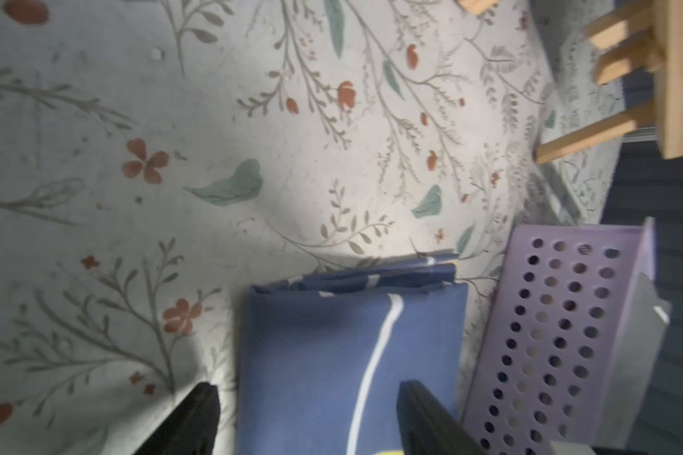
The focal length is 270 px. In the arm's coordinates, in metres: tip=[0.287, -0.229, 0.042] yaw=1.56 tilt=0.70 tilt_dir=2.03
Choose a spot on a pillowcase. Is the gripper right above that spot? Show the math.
Pillowcase: pixel (337, 356)
Going straight down, the gripper lands at: (282, 372)
Gap right in the image ≈ 0.026 m
Gap up in the image ≈ -0.002 m
Image right, in the arm's axes = (cos(yaw), sin(yaw)) = (cos(1.56), sin(1.56)) = (0.011, 1.000)
Image up, in the arm's axes = (-sin(yaw), cos(yaw)) = (-1.000, 0.011)
Move = gap right × image right + gap up × image up = 0.026 × (0.011, 1.000) + (-0.002) × (-1.000, 0.011) = (0.002, 0.026) m
Target = tip + move = (0.287, -0.229) + (0.002, 0.026) = (0.289, -0.203) m
Distance to move = √(0.002² + 0.026²) = 0.026 m
Lined up (within 0.02 m)? 0.026 ≥ 0.02, so no
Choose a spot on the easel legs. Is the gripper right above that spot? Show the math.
Easel legs: pixel (609, 125)
Going straight down, the gripper lands at: (282, 372)
Gap right in the image ≈ 0.290 m
Gap up in the image ≈ 0.113 m
Image right, in the arm's axes = (cos(yaw), sin(yaw)) = (cos(1.56), sin(1.56)) = (0.011, 1.000)
Image up, in the arm's axes = (-sin(yaw), cos(yaw)) = (-1.000, 0.011)
Move = gap right × image right + gap up × image up = 0.290 × (0.011, 1.000) + 0.113 × (-1.000, 0.011) = (-0.110, 0.291) m
Target = tip + move = (0.287, -0.229) + (-0.110, 0.291) = (0.177, 0.062) m
Distance to move = √((-0.110)² + 0.291²) = 0.311 m
Lined up (within 0.02 m)? 0.311 ≥ 0.02, so no
